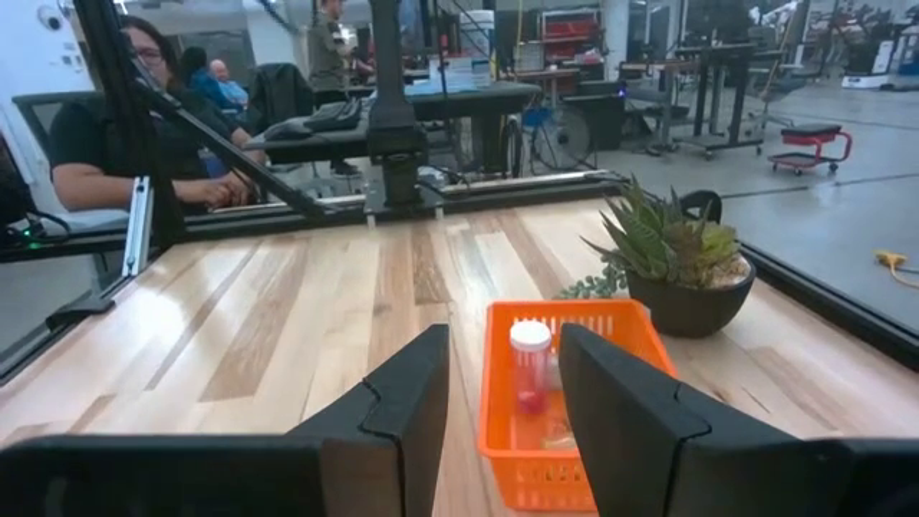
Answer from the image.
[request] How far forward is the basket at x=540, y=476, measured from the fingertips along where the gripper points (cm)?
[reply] 8.7 cm
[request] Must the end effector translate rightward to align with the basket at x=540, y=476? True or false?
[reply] True
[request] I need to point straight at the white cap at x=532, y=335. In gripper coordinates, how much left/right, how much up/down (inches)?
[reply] Right by 1.4 in, then down by 3.9 in
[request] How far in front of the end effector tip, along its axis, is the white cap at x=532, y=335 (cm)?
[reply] 17.4 cm
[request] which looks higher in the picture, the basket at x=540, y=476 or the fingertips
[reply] The fingertips
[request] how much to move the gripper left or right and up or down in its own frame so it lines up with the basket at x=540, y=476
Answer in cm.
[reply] Right by 3.0 cm, then down by 13.0 cm
